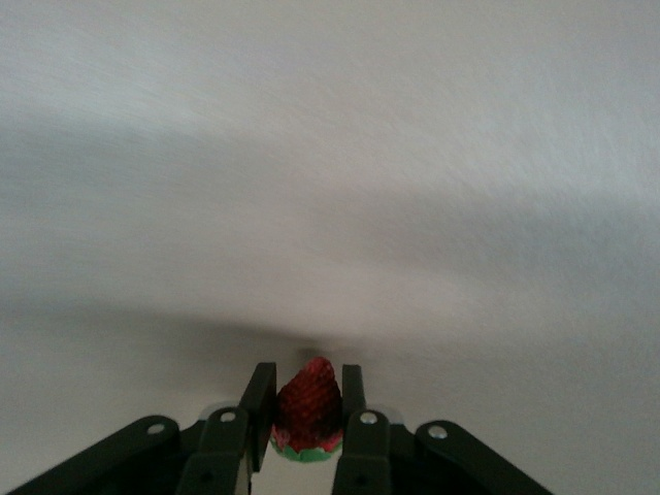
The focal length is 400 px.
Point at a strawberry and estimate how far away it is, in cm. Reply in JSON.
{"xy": [307, 418], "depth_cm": 14.0}
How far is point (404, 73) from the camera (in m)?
0.150
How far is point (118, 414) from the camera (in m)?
0.180
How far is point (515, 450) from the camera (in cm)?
18.3
